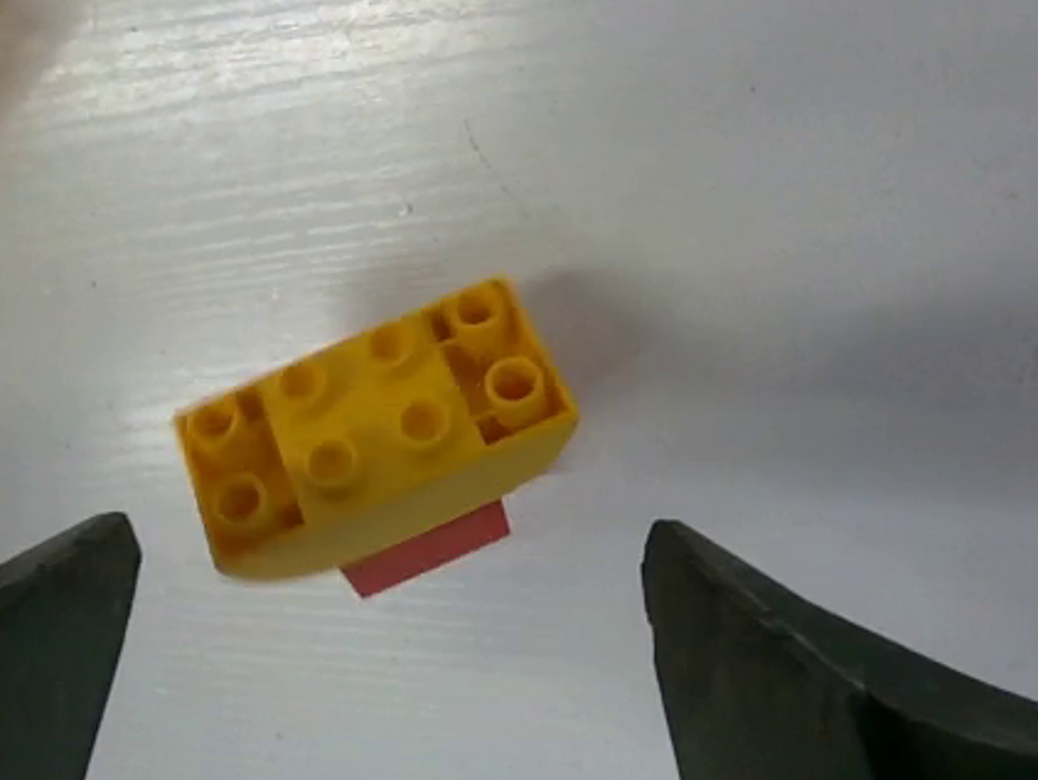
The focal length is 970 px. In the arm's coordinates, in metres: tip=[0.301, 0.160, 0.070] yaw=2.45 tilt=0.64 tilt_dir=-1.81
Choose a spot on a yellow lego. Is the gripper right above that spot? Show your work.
Yellow lego: pixel (404, 426)
Spot straight below the gripper: (396, 529)
Offset right in the image ≈ 0.002 m
Offset up in the image ≈ 0.018 m
Image right, in the arm's axes = (cos(yaw), sin(yaw)) = (cos(2.45), sin(2.45)) = (-0.770, 0.638)
Image up, in the arm's axes = (-sin(yaw), cos(yaw)) = (-0.638, -0.770)
Move = offset right × image right + offset up × image up = 0.002 × (-0.770, 0.638) + 0.018 × (-0.638, -0.770) = (-0.013, -0.013) m
Goal = tip + move = (0.301, 0.160) + (-0.013, -0.013) = (0.288, 0.147) m
Distance to move = √((-0.013)² + (-0.013)²) = 0.018 m
Lined up (within 0.02 m)? 0.018 < 0.02, so yes
